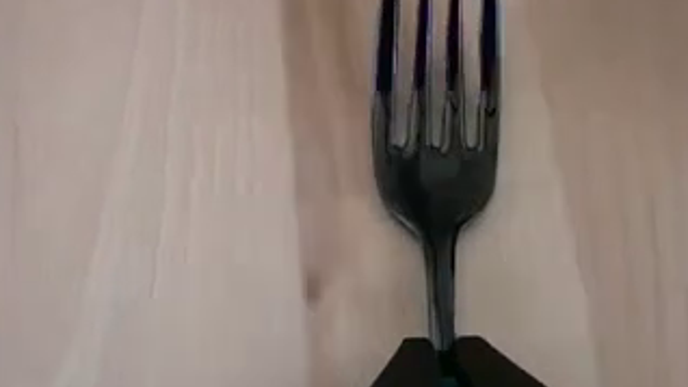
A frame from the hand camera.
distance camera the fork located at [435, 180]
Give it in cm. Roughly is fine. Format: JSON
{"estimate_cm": 12}
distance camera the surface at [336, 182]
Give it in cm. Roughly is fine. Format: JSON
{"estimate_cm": 12}
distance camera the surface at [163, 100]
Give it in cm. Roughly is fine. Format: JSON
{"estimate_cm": 13}
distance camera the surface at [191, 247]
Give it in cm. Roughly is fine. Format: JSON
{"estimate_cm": 12}
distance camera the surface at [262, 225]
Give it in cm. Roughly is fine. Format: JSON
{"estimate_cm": 12}
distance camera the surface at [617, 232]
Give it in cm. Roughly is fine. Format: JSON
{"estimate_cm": 12}
